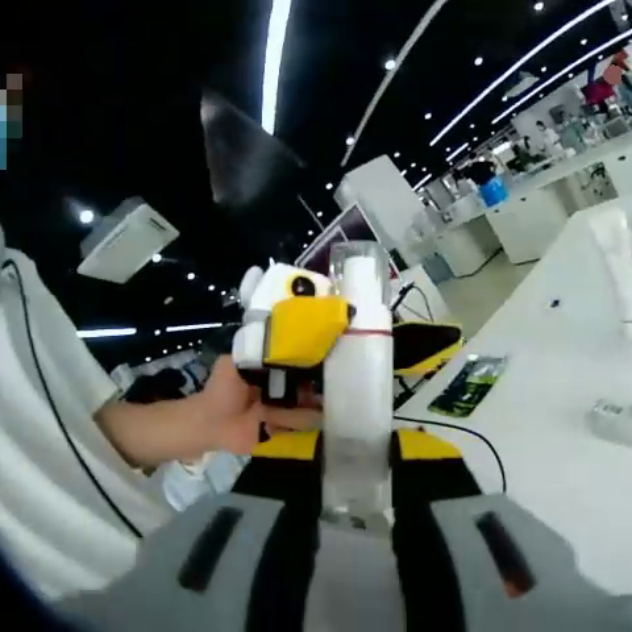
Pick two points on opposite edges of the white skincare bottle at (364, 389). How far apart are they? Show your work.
True size ≈ 2.7 cm
Opposite edges: (323, 389), (391, 389)
Size in the image = 391 - 323 = 68 px
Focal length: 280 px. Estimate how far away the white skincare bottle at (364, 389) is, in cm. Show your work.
Depth = focal length × true size / size in the image = 280 × 2.7 / 68 = 11.1 cm
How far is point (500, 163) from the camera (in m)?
4.374
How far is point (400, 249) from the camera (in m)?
4.646
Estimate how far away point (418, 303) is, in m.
2.133
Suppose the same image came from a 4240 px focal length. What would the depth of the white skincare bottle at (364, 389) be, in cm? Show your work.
Depth = focal length × true size / size in the image = 4240 × 2.7 / 68 = 168.4 cm
